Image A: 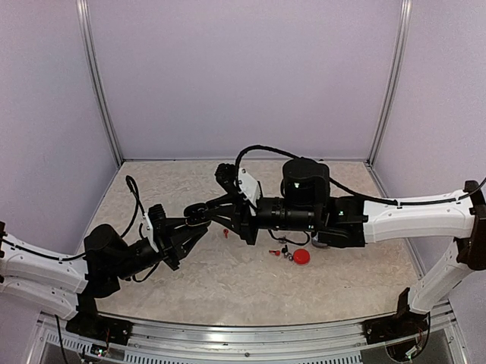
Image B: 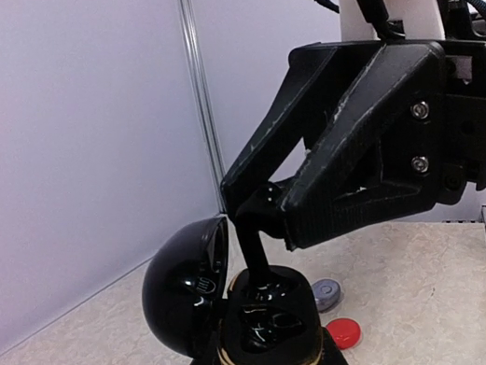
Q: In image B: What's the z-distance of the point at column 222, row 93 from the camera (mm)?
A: 925
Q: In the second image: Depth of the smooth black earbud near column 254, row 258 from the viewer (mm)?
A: 93
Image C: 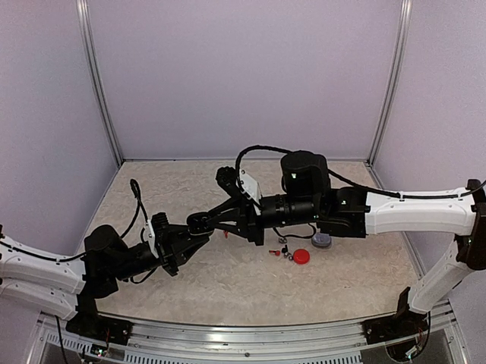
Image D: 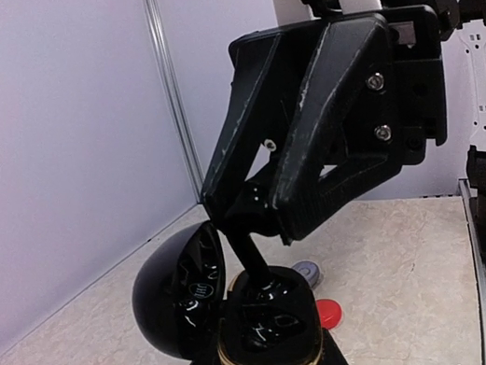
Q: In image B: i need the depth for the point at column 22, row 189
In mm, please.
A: 546
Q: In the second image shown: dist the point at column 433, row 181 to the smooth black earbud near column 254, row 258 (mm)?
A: 78
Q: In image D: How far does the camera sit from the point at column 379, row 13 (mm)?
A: 117
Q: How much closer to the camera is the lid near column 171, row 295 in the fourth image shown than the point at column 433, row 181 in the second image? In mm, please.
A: 34
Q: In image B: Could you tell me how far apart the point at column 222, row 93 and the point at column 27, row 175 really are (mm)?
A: 573
